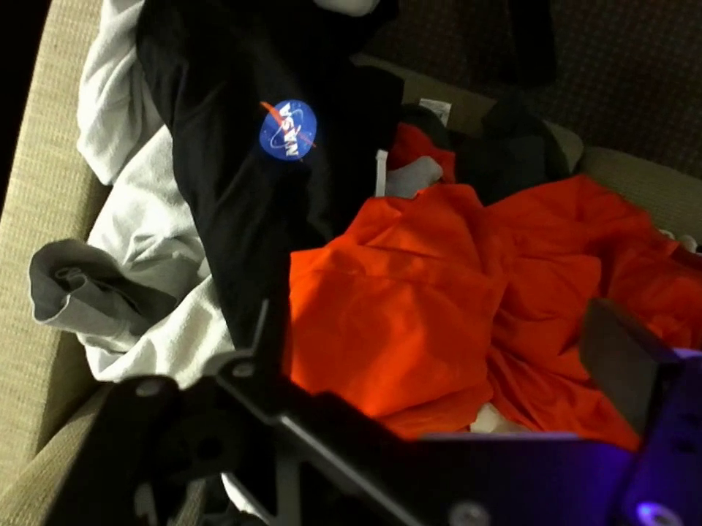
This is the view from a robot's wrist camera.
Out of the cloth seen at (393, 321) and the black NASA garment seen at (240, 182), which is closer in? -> cloth
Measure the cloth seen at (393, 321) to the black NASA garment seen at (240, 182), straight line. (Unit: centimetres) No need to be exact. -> 20
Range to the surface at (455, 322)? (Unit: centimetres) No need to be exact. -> 44
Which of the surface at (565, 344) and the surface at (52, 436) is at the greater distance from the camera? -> surface at (52, 436)
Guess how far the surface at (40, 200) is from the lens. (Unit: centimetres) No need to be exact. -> 64
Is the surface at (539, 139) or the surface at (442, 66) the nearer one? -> surface at (539, 139)
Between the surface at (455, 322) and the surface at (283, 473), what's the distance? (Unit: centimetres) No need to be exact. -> 36
